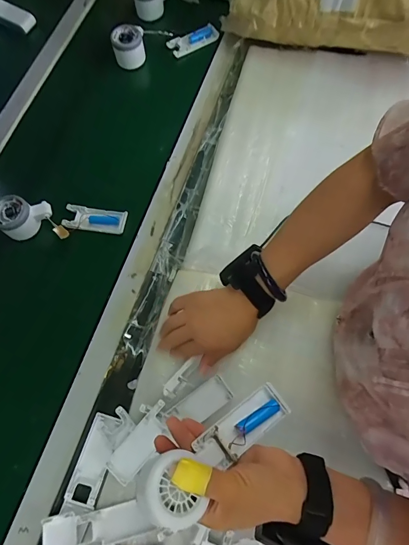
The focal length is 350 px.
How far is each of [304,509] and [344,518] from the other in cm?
4.2

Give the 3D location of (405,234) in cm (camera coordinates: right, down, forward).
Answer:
(17.7, -3.3, 30.5)

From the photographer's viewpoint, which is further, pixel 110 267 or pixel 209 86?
pixel 209 86

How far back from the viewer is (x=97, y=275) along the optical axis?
0.598m

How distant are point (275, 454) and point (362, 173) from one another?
0.976 ft

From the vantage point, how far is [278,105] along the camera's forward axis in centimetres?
73.3

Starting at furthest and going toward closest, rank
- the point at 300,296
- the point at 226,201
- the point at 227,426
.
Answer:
the point at 226,201
the point at 300,296
the point at 227,426

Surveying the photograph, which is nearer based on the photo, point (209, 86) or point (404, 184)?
point (404, 184)

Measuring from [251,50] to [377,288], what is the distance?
58.4 cm

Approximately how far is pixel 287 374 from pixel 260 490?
7.74 inches

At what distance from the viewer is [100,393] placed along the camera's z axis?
0.480m

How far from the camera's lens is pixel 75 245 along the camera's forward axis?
58.6cm

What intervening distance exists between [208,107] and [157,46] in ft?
0.602

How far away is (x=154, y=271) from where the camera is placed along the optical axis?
55.0cm

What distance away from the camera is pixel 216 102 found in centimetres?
64.4

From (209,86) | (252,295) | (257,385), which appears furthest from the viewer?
(209,86)

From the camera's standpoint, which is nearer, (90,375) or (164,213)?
(90,375)

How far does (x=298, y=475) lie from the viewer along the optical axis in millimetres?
309

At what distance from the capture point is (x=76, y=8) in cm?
72.2

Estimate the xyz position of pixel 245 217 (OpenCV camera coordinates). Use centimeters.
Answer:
(6.8, -9.0, 56.9)

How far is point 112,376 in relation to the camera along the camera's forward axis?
1.614ft

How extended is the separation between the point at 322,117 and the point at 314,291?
461 millimetres

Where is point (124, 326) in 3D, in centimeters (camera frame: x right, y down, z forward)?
(-12.0, 8.1, 52.2)
